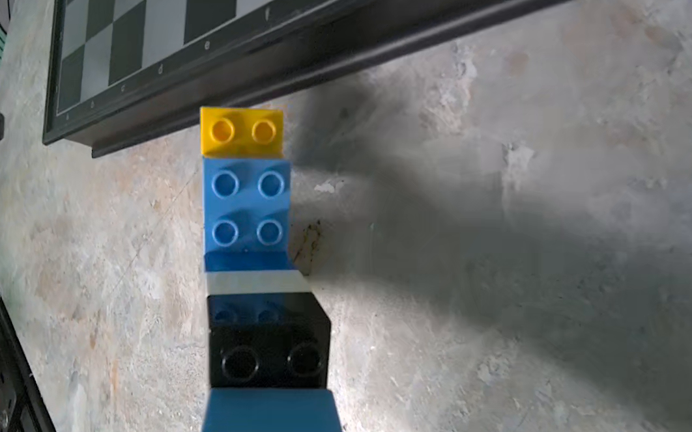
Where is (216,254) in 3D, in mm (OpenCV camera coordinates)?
(-48, 13, 156)

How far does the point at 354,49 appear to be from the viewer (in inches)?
7.93

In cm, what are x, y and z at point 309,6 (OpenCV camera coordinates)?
(-1.6, -7.5, 17.9)

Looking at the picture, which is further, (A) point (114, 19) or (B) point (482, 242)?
(A) point (114, 19)

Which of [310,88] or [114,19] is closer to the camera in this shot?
[310,88]

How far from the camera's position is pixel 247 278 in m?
0.14

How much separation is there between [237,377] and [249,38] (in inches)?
5.53

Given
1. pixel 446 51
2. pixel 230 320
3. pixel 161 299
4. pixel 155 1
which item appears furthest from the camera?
pixel 161 299

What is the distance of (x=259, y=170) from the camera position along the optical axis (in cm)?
16.1

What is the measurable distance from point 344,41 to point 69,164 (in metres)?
0.29

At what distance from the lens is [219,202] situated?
15.8cm

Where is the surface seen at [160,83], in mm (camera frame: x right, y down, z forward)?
(-99, -66, 226)

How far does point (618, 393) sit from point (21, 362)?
0.46 meters

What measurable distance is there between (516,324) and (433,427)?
0.154 ft

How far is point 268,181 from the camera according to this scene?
0.16 meters

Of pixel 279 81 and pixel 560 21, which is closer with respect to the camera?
pixel 560 21

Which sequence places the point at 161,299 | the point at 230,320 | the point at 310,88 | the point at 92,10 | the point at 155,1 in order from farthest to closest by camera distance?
the point at 92,10 → the point at 161,299 → the point at 155,1 → the point at 310,88 → the point at 230,320

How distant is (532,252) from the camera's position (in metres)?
0.16

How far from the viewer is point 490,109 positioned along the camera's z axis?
0.569ft

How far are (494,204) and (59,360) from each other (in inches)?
14.03

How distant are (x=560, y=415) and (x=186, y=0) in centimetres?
23.0

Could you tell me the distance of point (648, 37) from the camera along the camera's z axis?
15.4 centimetres

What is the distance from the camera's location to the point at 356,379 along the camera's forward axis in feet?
0.61
